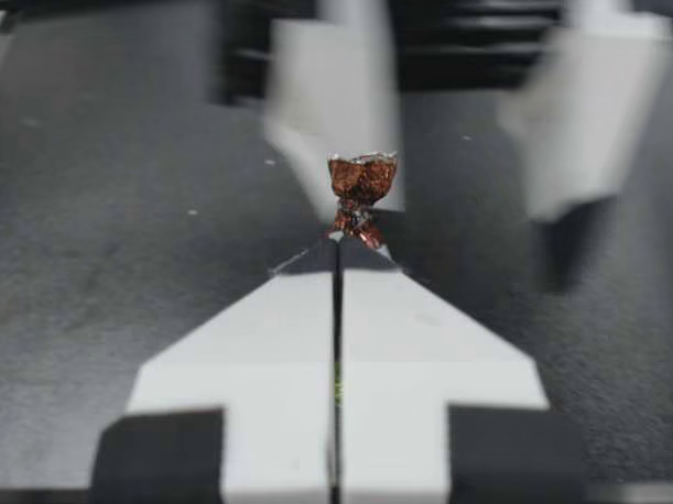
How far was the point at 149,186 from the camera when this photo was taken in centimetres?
46.9

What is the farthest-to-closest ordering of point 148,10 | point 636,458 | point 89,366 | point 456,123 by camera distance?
point 148,10 > point 456,123 > point 89,366 > point 636,458

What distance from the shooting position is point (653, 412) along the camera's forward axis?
339 millimetres

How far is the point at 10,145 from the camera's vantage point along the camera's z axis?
1.676 ft

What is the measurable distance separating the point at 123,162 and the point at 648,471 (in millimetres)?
372

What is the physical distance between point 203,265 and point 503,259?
178 millimetres

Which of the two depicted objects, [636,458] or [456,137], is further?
[456,137]

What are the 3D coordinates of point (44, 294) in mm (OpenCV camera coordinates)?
(-179, 26, 428)

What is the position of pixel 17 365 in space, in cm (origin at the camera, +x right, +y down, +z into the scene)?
(-18.3, 6.6, 40.0)

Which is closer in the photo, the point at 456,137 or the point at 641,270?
the point at 641,270

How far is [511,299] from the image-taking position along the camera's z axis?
38.4 centimetres

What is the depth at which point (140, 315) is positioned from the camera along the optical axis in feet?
1.34

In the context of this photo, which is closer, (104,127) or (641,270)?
(641,270)

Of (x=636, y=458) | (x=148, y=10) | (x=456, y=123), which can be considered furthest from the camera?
(x=148, y=10)

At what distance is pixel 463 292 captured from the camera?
15.40 inches

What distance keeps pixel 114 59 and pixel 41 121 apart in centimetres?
7.7

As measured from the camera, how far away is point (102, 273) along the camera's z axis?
43.1 cm

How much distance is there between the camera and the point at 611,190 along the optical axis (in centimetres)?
41.9

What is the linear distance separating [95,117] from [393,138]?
0.730ft

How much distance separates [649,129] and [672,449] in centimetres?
21.0

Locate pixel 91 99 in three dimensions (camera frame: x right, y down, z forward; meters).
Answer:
(-0.184, -0.115, 0.528)

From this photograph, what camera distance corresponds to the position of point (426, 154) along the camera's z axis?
455 mm

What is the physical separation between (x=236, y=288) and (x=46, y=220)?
14.9 centimetres
